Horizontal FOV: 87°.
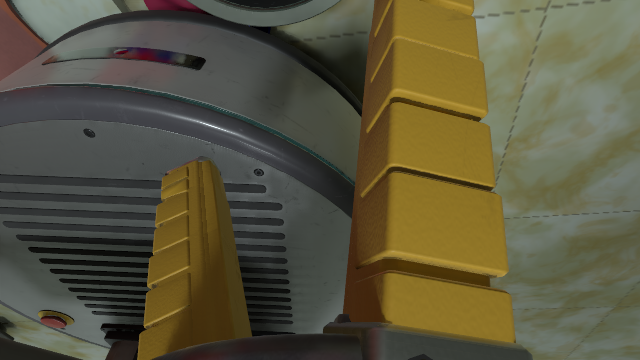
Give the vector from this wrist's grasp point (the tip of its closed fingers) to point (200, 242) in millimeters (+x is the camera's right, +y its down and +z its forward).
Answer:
(-47, 37, -32)

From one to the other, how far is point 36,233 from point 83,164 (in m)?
0.140

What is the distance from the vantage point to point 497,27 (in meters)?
0.426

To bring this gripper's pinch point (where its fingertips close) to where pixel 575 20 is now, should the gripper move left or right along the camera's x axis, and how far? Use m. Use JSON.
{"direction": "right", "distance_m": 0.308}

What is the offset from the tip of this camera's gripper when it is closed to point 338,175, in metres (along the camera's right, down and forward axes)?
(0.007, 0.013, 0.150)

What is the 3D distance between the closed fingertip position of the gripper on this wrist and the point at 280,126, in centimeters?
15.0

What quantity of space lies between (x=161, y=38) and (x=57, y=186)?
165 mm

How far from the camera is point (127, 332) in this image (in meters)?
0.500

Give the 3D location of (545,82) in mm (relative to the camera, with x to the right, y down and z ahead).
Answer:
(318, -137, 474)

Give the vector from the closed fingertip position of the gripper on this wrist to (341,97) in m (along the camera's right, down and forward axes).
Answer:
(0.017, -0.081, 0.258)

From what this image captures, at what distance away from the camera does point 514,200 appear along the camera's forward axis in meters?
0.637

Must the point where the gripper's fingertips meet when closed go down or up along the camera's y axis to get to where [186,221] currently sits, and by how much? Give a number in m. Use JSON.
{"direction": "down", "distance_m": 0.031}

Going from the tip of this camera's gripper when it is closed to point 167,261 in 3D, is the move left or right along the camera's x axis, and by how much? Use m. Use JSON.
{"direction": "left", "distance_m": 0.056}

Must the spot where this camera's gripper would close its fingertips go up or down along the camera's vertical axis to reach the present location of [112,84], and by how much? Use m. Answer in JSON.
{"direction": "up", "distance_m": 0.055}

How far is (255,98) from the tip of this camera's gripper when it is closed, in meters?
0.172

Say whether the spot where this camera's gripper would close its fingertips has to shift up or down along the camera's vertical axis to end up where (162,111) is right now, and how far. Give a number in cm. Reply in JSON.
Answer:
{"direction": "up", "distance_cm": 3.3}

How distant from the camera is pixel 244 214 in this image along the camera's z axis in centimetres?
31.6

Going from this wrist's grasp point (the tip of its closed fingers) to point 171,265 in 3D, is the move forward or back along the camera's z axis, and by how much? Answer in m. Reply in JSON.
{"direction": "back", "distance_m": 0.037}

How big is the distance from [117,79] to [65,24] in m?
0.275

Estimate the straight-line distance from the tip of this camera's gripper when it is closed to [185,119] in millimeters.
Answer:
155
